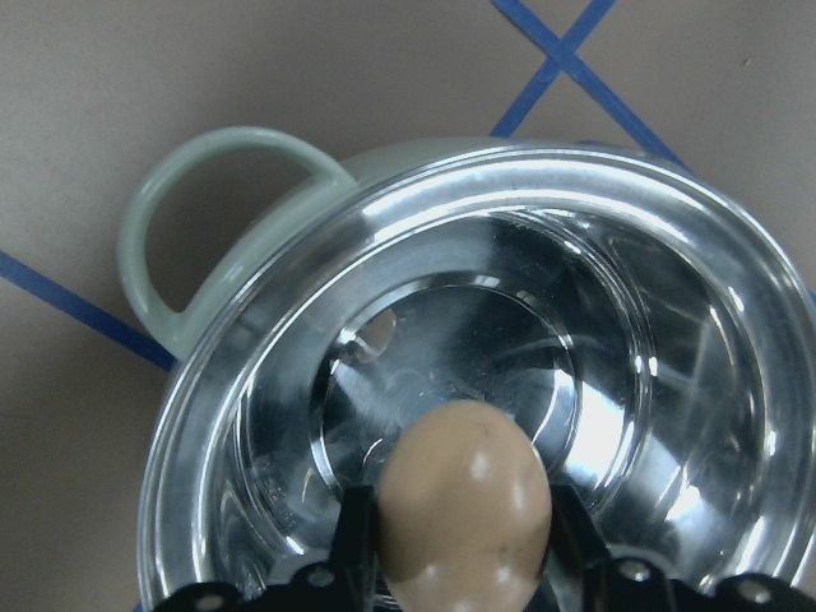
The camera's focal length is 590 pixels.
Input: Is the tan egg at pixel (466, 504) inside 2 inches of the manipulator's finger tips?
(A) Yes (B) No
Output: (A)
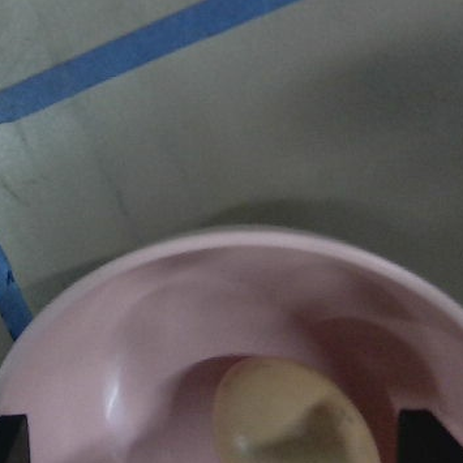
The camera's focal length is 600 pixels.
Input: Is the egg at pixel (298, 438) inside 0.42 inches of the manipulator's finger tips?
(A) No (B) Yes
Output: (A)
